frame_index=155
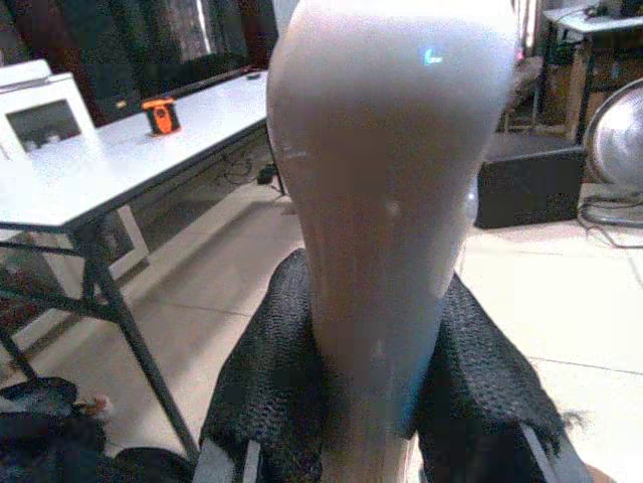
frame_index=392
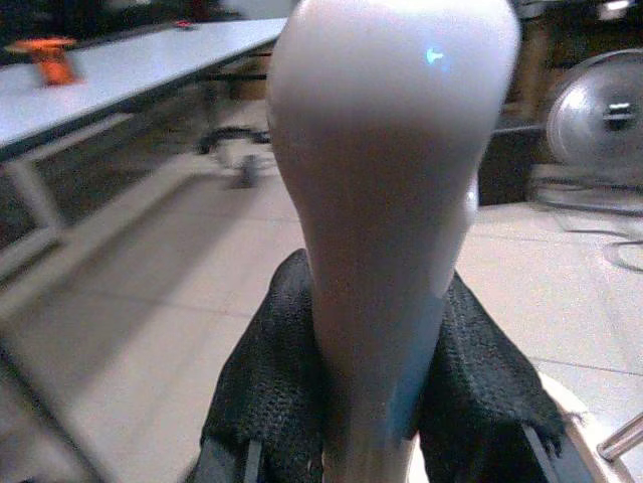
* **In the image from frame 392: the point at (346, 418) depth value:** 64 millimeters.
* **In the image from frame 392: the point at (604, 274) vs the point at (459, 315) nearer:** The point at (459, 315).
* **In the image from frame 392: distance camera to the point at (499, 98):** 62 millimeters.
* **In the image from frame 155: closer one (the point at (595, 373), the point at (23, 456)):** The point at (23, 456).
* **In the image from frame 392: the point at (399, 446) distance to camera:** 74 millimeters.
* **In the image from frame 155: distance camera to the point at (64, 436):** 921 millimeters.
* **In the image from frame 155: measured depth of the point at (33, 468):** 828 millimeters.
